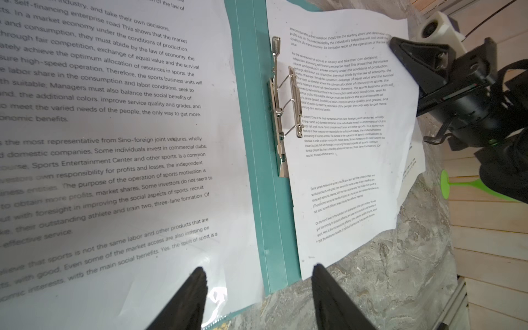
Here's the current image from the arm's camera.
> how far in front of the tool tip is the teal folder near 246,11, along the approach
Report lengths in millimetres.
177 millimetres
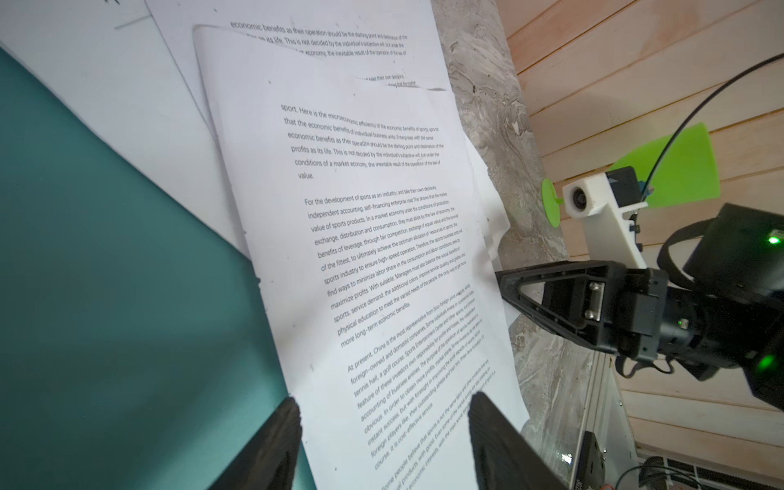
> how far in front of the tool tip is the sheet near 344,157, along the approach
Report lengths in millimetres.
111 millimetres
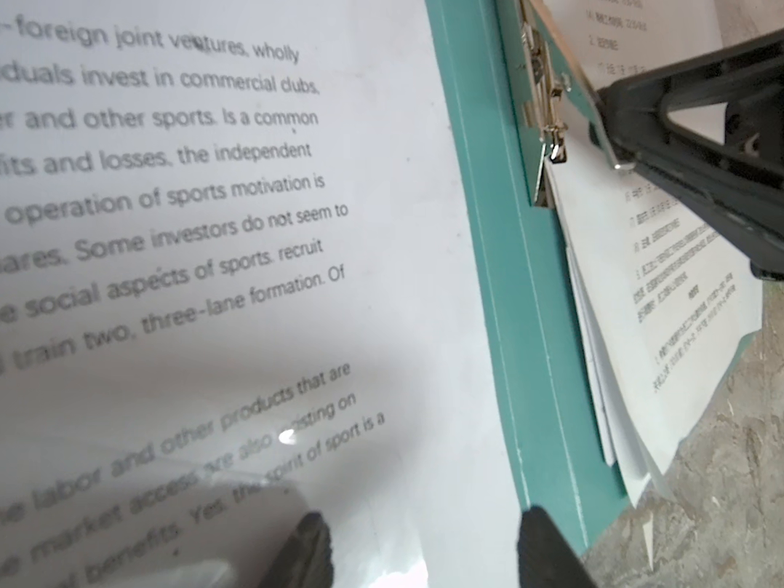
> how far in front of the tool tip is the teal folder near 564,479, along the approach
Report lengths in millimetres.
49 millimetres
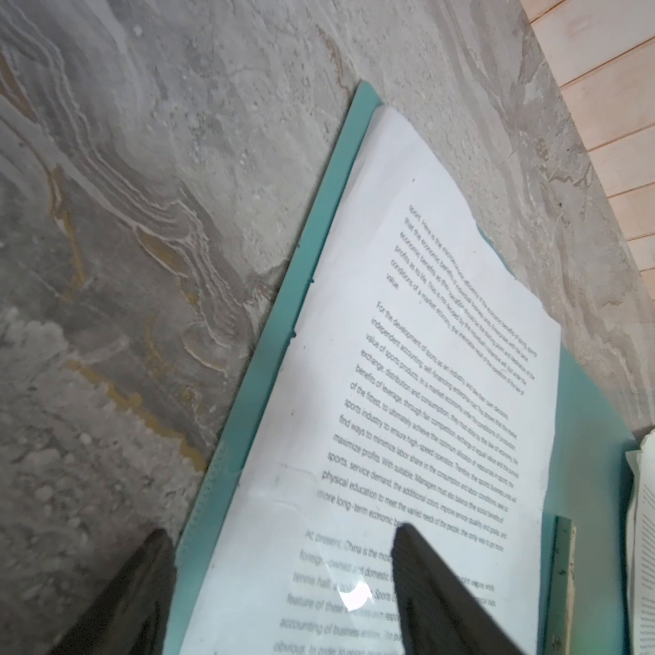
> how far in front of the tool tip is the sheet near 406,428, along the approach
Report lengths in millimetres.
63 millimetres
